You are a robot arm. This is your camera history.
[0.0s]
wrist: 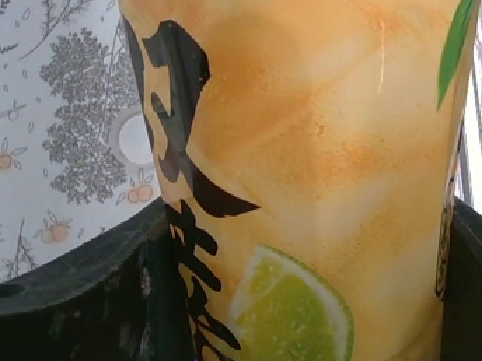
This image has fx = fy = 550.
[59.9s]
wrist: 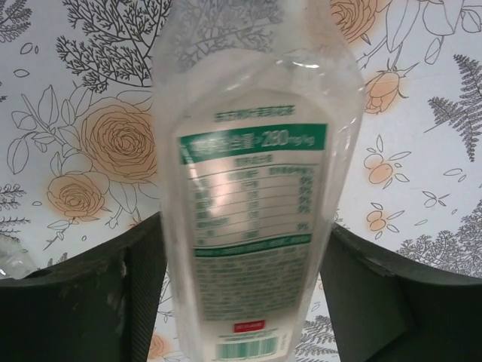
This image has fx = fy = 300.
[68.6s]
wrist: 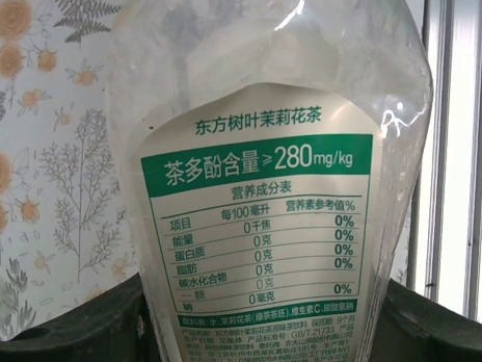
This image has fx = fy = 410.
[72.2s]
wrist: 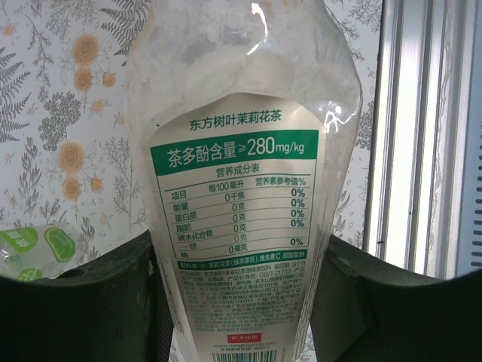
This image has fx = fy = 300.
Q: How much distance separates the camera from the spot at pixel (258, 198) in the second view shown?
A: 7.6 centimetres.
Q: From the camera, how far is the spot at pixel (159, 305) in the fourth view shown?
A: 10.0 centimetres.
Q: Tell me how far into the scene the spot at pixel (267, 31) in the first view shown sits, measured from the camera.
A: 6.6 centimetres.
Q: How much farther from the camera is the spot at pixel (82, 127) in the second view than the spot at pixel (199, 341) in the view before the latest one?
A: 4.3 centimetres.
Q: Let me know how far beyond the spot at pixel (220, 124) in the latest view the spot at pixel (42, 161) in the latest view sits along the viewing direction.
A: 34.0 centimetres.
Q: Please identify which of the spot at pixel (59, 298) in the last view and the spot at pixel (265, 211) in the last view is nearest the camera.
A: The spot at pixel (59, 298) in the last view.
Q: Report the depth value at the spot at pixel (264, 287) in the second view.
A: 9.0 centimetres.
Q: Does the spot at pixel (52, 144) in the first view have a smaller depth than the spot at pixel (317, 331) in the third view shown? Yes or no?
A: No.
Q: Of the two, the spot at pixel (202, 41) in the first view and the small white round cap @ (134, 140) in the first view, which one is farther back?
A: The small white round cap @ (134, 140) in the first view.
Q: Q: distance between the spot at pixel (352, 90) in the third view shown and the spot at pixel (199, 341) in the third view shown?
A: 5.9 centimetres.
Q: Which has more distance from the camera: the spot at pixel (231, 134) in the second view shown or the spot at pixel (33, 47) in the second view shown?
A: The spot at pixel (33, 47) in the second view shown.
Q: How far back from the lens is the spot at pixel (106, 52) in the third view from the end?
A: 11.3 centimetres.
